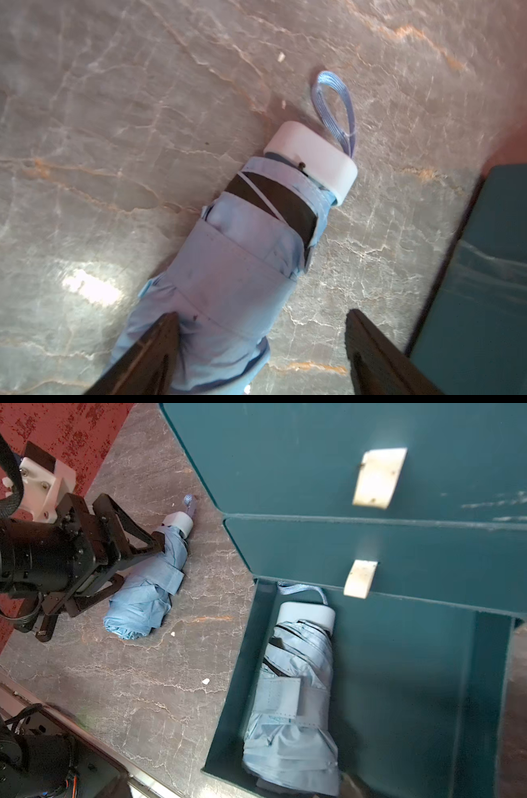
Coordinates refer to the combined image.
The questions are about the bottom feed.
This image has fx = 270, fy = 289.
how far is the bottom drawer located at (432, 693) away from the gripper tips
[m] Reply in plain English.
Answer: About 0.220 metres from the bottom drawer located at (432, 693).
